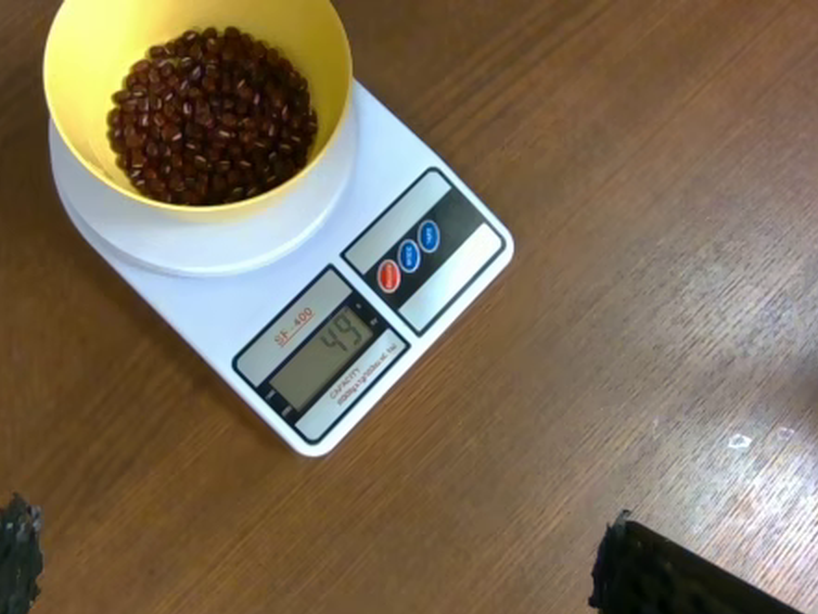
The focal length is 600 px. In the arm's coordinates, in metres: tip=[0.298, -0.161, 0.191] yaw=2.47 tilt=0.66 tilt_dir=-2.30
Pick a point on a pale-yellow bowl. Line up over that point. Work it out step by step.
Pale-yellow bowl: at (106, 30)
Where the gripper would land: (308, 486)
Gap right in the picture ~ -0.088 m
Gap up in the picture ~ 0.192 m
Picture right, in the arm's axes = (cos(yaw), sin(yaw)) = (cos(2.47), sin(2.47)) = (-0.783, 0.622)
Picture up, in the arm's axes = (-sin(yaw), cos(yaw)) = (-0.622, -0.783)
Move = gap right * picture right + gap up * picture up = -0.088 * (-0.783, 0.622) + 0.192 * (-0.622, -0.783) = (-0.051, -0.205) m
Goal = tip + move = (0.298, -0.161) + (-0.051, -0.205) = (0.247, -0.366) m
Length of the move = sqrt((-0.051)**2 + (-0.205)**2) = 0.211 m
Lined up before moving (within 0.02 m)? 0.211 >= 0.02, so no
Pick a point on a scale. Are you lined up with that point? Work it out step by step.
Scale: at (312, 294)
Where the gripper would land: (308, 486)
Gap right in the picture ~ 0.001 m
Gap up in the picture ~ 0.090 m
Picture right, in the arm's axes = (cos(yaw), sin(yaw)) = (cos(2.47), sin(2.47)) = (-0.783, 0.622)
Picture up, in the arm's axes = (-sin(yaw), cos(yaw)) = (-0.622, -0.783)
Move = gap right * picture right + gap up * picture up = 0.001 * (-0.783, 0.622) + 0.090 * (-0.622, -0.783) = (-0.057, -0.070) m
Goal = tip + move = (0.298, -0.161) + (-0.057, -0.070) = (0.241, -0.231) m
Length of the move = sqrt((-0.057)**2 + (-0.070)**2) = 0.090 m
Lined up (within 0.02 m)? 0.090 >= 0.02, so no
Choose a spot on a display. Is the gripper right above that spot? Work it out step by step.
Display: at (340, 340)
Where the gripper would land: (308, 486)
Gap right in the picture ~ 0.014 m
Gap up in the picture ~ 0.069 m
Picture right, in the arm's axes = (cos(yaw), sin(yaw)) = (cos(2.47), sin(2.47)) = (-0.783, 0.622)
Picture up, in the arm's axes = (-sin(yaw), cos(yaw)) = (-0.622, -0.783)
Move = gap right * picture right + gap up * picture up = 0.014 * (-0.783, 0.622) + 0.069 * (-0.622, -0.783) = (-0.054, -0.045) m
Goal = tip + move = (0.298, -0.161) + (-0.054, -0.045) = (0.244, -0.206) m
Length of the move = sqrt((-0.054)**2 + (-0.045)**2) = 0.070 m
Lined up (within 0.02 m)? 0.070 >= 0.02, so no
